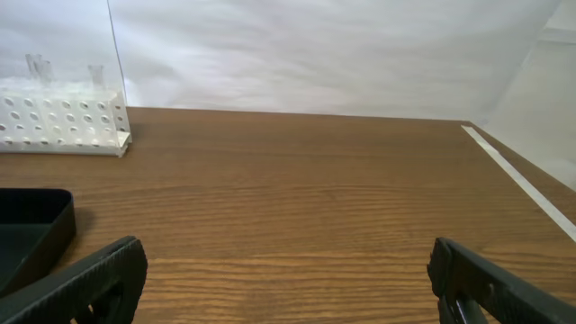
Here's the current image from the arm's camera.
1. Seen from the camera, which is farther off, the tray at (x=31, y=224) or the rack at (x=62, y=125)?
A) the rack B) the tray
A
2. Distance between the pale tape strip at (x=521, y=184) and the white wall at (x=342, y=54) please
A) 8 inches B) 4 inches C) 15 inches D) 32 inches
C
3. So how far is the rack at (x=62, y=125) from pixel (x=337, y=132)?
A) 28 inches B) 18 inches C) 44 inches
B
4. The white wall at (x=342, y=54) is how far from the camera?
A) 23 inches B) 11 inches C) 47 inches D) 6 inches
A
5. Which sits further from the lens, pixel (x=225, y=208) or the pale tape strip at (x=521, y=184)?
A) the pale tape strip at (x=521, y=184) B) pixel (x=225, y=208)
A
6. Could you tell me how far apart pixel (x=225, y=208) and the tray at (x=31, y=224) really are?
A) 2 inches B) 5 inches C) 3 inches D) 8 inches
D
